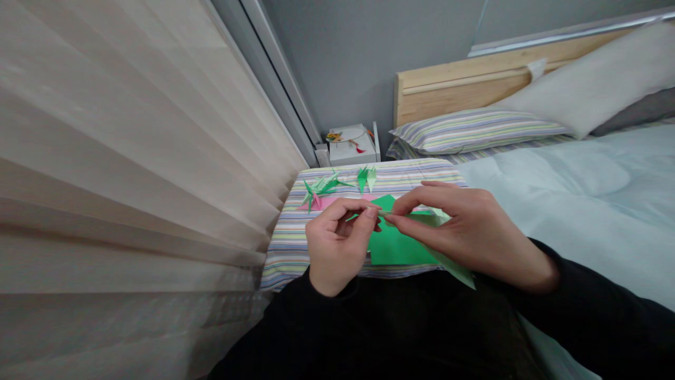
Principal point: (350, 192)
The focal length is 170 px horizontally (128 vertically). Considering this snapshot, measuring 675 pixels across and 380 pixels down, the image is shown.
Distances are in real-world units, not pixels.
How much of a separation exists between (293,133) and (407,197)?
82.6 cm

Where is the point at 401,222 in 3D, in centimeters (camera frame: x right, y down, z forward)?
(4.9, 3.9, 16.2)

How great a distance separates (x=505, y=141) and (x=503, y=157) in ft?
0.81

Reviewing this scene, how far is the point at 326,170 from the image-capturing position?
1.924ft

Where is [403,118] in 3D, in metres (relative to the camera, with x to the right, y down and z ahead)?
(0.338, -0.626, 1.073)

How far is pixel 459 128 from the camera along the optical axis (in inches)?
31.12

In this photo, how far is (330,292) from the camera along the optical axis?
16.3 cm

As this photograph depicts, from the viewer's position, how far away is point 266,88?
0.63 meters

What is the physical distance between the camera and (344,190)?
0.48 m

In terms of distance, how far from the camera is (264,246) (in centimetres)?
42.4

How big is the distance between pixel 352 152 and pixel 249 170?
0.57 m

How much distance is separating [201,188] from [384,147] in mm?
1424

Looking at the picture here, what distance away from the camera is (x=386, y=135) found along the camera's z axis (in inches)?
56.55

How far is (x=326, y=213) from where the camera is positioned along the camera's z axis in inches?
6.67

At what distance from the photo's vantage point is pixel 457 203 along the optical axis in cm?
12.6

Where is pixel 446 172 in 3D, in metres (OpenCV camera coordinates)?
(0.280, -0.076, 0.485)

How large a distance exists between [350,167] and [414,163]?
0.689 feet
